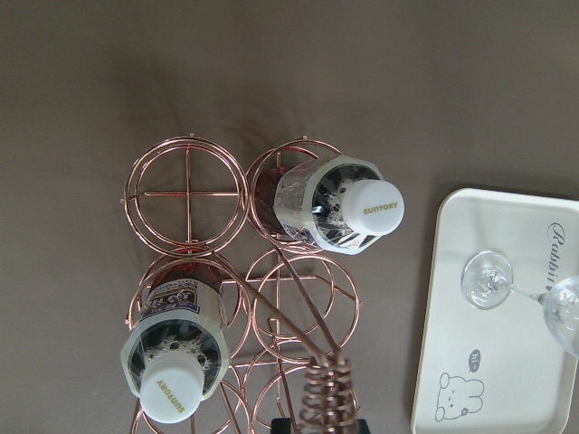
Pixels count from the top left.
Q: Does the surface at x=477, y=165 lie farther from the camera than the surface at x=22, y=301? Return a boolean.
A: True
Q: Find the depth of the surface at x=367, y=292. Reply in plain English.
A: 46.4 centimetres from the camera.
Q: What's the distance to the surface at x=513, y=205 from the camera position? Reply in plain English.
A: Around 49.5 centimetres.
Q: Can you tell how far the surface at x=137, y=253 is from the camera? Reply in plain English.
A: Approximately 40.3 centimetres.
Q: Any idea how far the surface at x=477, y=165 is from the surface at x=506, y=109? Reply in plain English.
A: Around 7.4 centimetres, point to point.
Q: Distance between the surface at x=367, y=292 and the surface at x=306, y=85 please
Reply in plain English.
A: Around 23.0 centimetres, point to point.
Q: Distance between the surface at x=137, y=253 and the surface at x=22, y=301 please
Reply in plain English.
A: approx 11.0 centimetres
